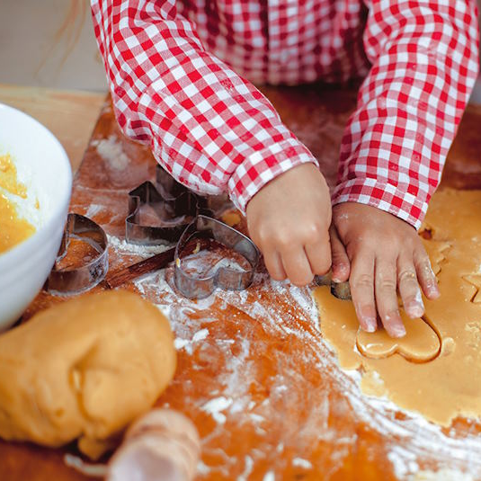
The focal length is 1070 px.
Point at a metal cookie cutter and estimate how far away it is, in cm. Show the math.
Position in the image: (221, 272)
Edge pixels: (176, 285), (247, 237)
Size in pixels = sqrt((247 - 176)**2 + (285 - 237)**2) = 86 px
Actual size ~ 7.5 cm
Distance from the camera = focal length * actual size / size in pixels = 1070 * 7.5 / 86 = 93.3 cm
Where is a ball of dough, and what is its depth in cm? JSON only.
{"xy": [77, 371], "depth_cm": 76.5}
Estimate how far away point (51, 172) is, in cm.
87.2
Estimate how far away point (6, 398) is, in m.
0.76
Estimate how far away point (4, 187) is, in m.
0.91
